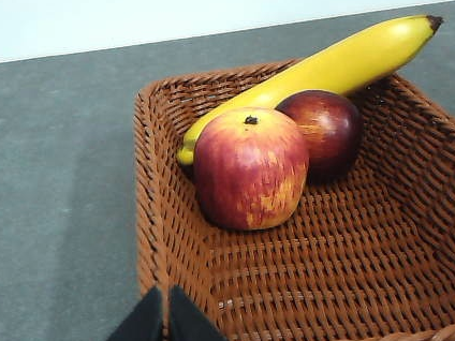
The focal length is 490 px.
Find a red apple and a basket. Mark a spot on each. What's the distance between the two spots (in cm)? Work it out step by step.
Red apple: pixel (251, 151), depth ≈ 27.1 cm
Basket: pixel (368, 295), depth ≈ 25.5 cm
Difference across the image ≈ 9.6 cm
Depth difference = 27.1 − 25.5 = 1.6 cm
Straight-line distance = √(difference across the image² + depth difference²) = √(9.6² + 1.6²) = 9.7 cm
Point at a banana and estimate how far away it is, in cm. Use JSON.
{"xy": [368, 55], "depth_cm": 33.6}
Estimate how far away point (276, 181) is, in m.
0.273
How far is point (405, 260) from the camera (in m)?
0.273
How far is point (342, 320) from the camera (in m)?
0.244
